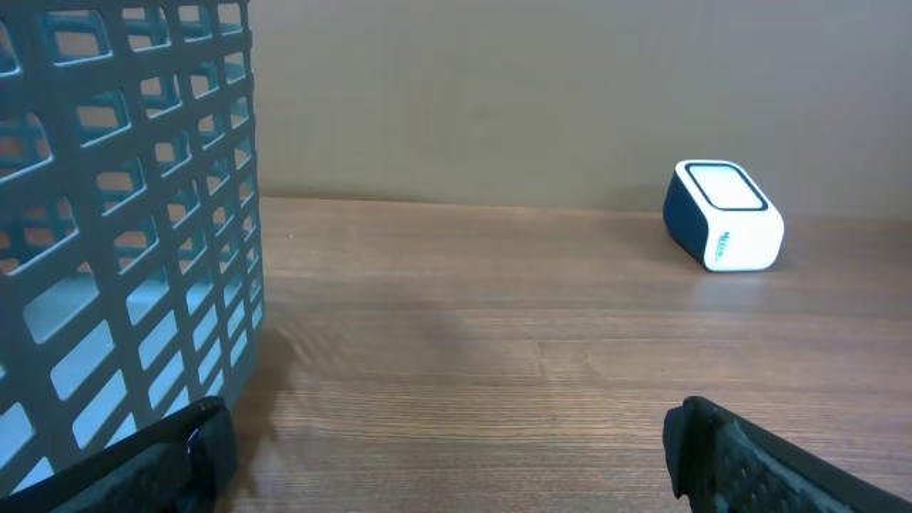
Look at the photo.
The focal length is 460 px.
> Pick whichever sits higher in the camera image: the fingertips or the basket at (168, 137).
The basket at (168, 137).
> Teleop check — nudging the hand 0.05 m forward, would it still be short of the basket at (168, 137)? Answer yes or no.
Yes.
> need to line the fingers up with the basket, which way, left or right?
Left.
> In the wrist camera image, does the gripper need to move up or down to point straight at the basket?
Up.
